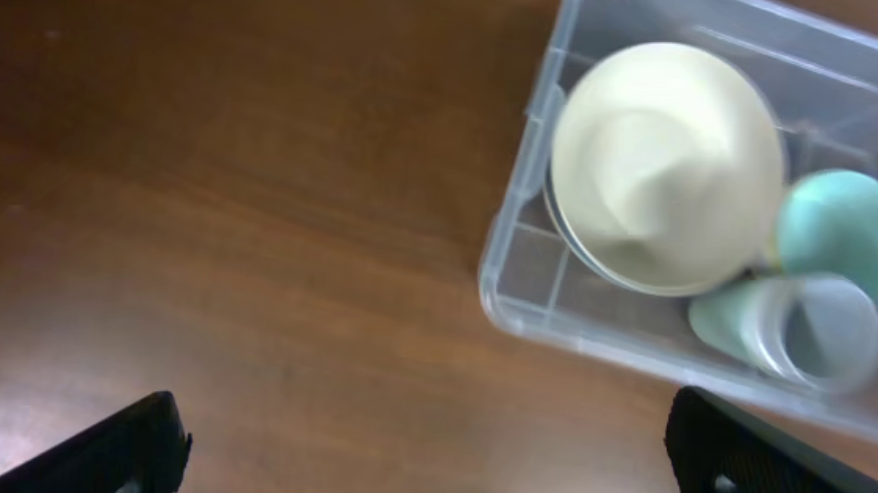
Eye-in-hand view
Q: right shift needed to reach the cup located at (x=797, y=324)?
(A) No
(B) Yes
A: B
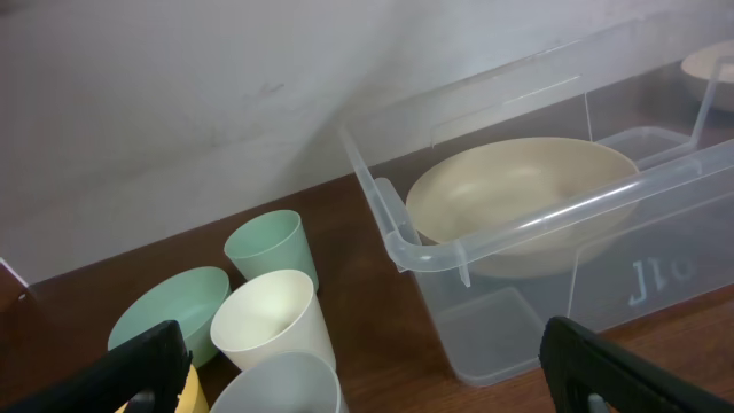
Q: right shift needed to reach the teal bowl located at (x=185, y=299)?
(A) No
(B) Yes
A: A
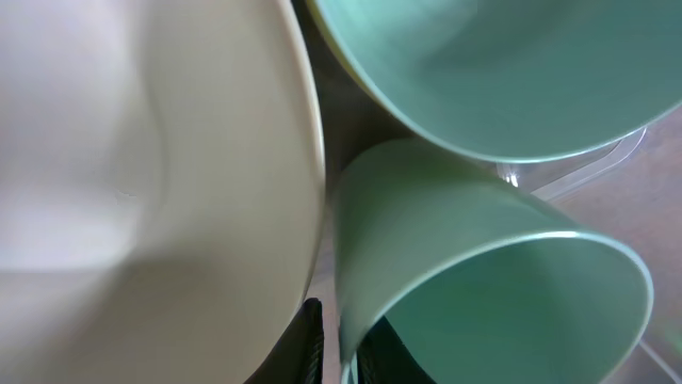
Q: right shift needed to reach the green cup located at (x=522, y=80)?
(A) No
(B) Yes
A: B
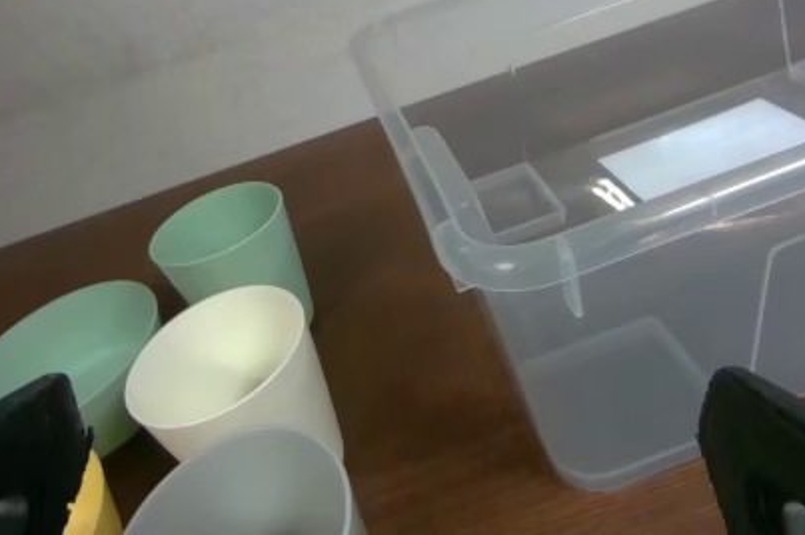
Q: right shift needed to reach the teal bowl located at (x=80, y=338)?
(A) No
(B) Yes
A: A
